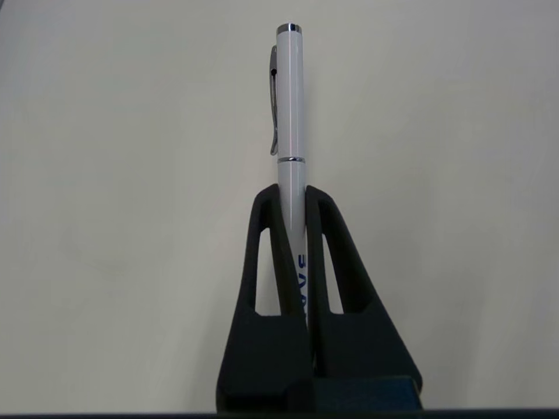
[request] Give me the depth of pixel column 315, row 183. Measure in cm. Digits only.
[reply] 17.8
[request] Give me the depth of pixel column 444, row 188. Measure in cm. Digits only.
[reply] 17.4
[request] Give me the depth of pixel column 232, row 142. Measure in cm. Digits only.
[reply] 18.4
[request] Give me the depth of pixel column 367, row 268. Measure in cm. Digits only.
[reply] 17.0
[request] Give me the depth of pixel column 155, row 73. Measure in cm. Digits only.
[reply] 19.2
